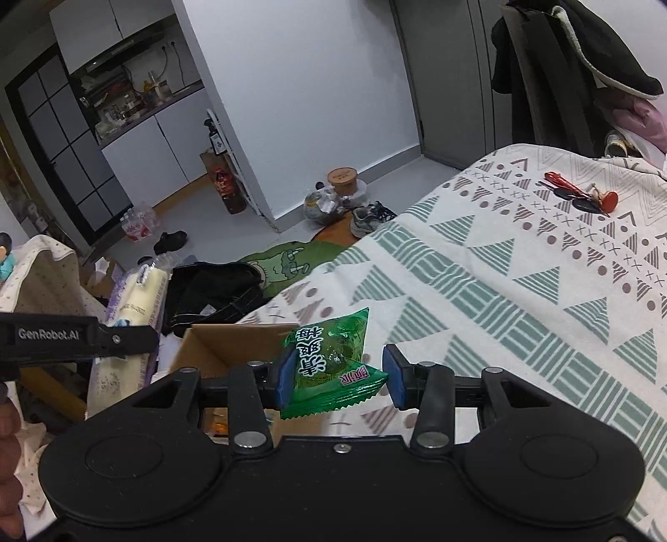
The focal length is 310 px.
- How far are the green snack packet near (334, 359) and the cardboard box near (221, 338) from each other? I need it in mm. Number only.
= 253
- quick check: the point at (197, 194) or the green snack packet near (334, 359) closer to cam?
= green snack packet near (334, 359)
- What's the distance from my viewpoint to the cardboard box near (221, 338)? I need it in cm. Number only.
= 34.1
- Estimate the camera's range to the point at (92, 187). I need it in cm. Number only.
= 211.2
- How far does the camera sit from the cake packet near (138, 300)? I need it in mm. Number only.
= 183
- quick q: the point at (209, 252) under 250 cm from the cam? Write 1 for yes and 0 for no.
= 1
